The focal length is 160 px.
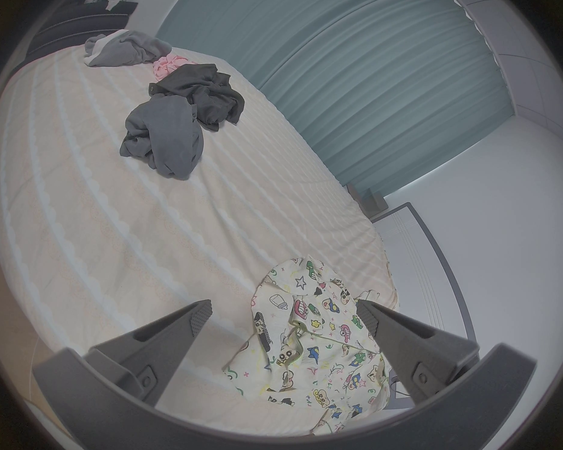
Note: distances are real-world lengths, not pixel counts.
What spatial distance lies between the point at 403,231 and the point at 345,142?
0.971 m

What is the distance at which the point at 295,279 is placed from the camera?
321 millimetres

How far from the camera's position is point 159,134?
18.9 cm

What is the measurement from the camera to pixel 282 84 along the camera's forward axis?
3.646 feet

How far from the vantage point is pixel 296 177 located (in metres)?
0.628

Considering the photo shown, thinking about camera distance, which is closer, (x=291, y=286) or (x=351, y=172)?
(x=291, y=286)

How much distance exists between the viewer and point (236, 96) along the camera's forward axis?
1.354ft

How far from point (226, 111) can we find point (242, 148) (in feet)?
0.402

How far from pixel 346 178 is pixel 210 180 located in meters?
1.590

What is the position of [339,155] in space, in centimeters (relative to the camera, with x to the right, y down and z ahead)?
(58.6, -69.9, 143.8)

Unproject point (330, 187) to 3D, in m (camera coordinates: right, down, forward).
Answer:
(0.313, -0.241, 0.955)

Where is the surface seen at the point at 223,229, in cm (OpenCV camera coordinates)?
(-10.5, 0.8, 27.7)

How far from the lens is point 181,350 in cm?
5.8

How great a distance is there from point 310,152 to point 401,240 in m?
0.971

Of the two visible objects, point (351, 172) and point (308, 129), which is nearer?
point (308, 129)

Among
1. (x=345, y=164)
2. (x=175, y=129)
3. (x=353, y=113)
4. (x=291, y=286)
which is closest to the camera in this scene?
(x=175, y=129)

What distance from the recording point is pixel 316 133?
134.9cm

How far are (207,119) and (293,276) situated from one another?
44.5 cm

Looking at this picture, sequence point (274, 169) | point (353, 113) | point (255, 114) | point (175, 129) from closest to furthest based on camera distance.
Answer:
1. point (175, 129)
2. point (274, 169)
3. point (255, 114)
4. point (353, 113)

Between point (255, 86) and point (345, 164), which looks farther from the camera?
point (345, 164)

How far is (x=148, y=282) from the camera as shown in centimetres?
15.4

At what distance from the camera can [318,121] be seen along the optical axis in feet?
4.172

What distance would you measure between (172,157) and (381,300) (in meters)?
0.837
